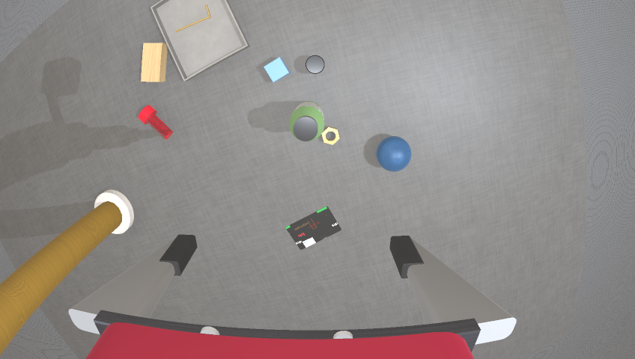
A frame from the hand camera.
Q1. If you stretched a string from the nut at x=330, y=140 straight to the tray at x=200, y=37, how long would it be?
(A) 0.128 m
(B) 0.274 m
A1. (B)

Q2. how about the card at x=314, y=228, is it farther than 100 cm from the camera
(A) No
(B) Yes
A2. (A)

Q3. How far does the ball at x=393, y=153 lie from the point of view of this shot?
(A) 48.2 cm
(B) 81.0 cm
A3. (A)

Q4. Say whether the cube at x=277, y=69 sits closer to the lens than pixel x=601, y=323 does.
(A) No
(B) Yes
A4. (B)

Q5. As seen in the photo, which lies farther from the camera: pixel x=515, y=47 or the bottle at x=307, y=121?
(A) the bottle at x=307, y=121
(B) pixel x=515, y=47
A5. (B)

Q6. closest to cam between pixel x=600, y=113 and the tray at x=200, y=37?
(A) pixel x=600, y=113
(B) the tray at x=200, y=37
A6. (B)

